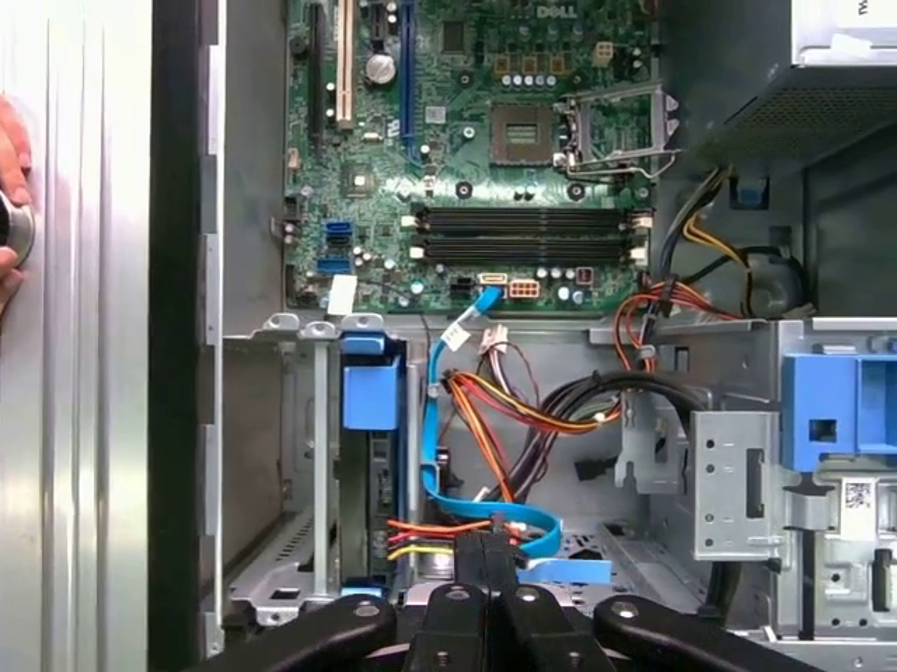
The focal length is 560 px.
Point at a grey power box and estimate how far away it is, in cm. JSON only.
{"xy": [777, 80], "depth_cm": 24.0}
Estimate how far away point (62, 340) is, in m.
0.392
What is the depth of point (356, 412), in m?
0.230
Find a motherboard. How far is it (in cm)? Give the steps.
Position in the image: (474, 147)
Edge pixels: (286, 157), (662, 157)
Apparent span = 662 - 286 = 376 px
Physical span: about 24.4 cm
Depth = focal length * physical span / apparent span = 560 * 24.4 / 376 = 36.3 cm
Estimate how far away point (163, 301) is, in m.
0.215
